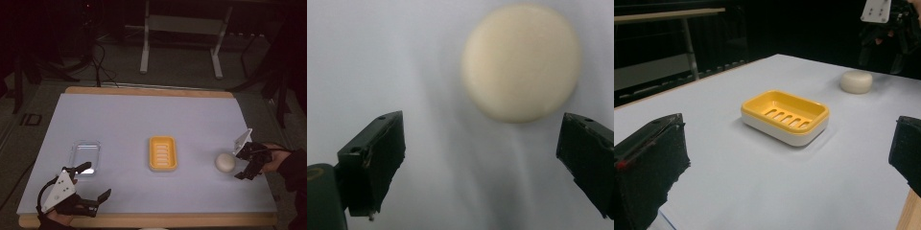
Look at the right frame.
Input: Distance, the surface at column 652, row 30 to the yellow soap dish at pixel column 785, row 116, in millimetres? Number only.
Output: 2094
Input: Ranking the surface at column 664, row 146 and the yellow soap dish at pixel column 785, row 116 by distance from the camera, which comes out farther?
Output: yellow soap dish at pixel column 785, row 116
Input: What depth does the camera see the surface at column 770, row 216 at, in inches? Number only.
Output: 8.4
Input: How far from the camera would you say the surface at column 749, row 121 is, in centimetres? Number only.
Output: 34.0
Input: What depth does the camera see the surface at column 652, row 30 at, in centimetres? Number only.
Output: 194.7
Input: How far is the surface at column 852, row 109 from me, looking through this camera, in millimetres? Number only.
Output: 400
